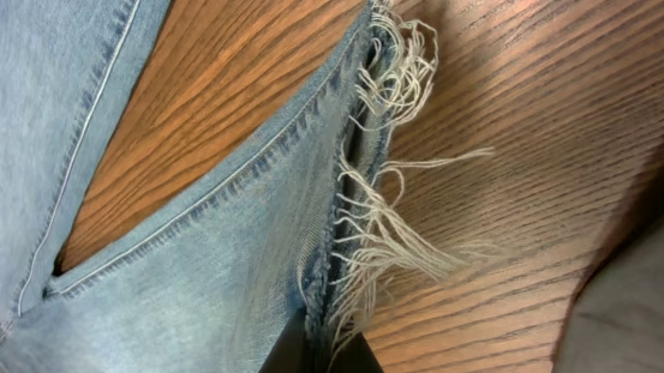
Query: Give me the range from the camera to pixel 537,312.
Options: 6.8 cm | 11.4 cm | 19.0 cm | 4.1 cm
Result: 19.0 cm
Query: Check: pixel 413,56 nearer than 20 cm to camera?
Options: Yes | No
Result: Yes
Query: Next: pixel 444,348 or pixel 572,185, which is closer to the camera?
Options: pixel 572,185 | pixel 444,348
Result: pixel 572,185
